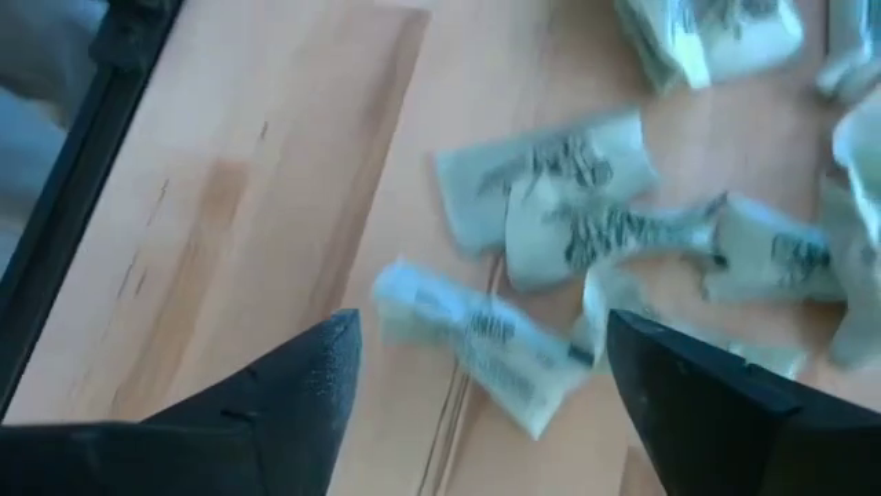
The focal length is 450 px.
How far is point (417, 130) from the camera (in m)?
0.143
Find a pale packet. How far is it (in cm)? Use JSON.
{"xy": [772, 248], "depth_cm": 11.7}
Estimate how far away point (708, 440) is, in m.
0.072
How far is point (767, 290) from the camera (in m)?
0.117
